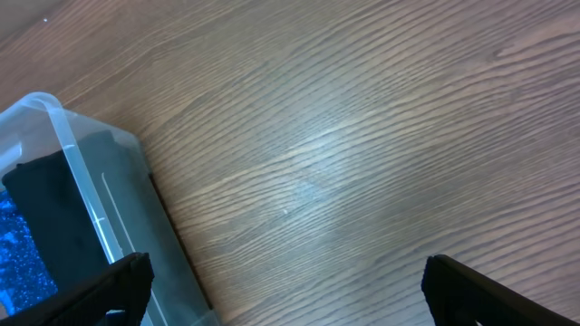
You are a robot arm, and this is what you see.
From the fingertips, the distance to the black cloth at (39, 182) comes to 0.380 meters.
In the plane normal to the approach direction, the tool must move to align with the blue cloth at (27, 283) by 0.332 meters to the left and 0.224 meters down.
Along where the gripper points, the separation between its tips and the blue cloth at (27, 283) is 0.199 meters.
